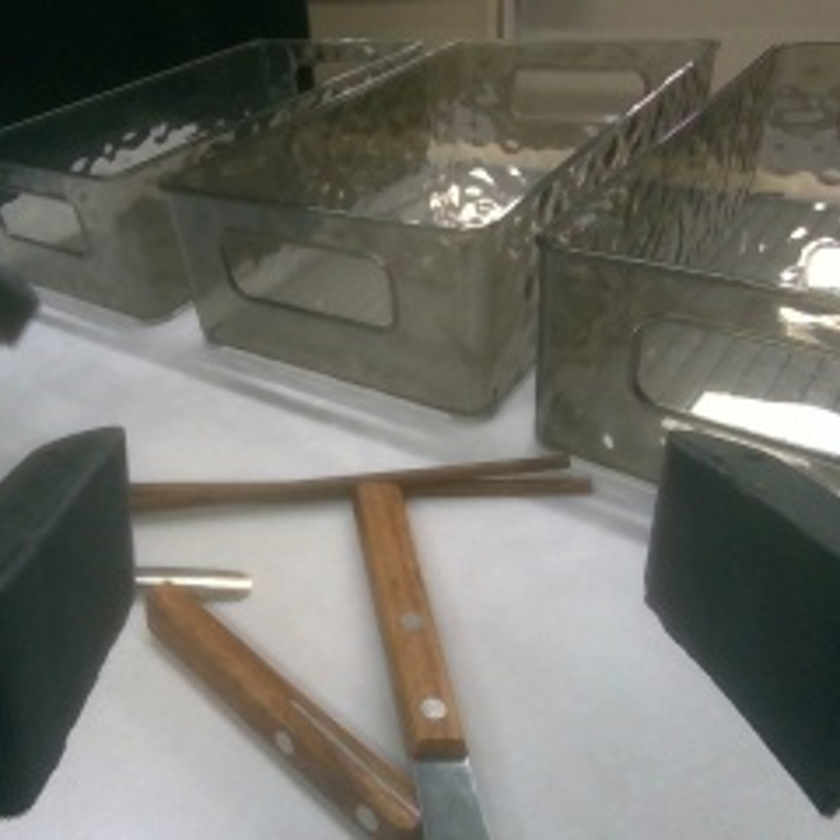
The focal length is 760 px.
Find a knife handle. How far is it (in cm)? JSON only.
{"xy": [365, 789], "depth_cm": 16.4}
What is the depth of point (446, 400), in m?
0.285
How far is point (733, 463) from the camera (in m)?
0.086
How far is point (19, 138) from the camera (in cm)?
44.9
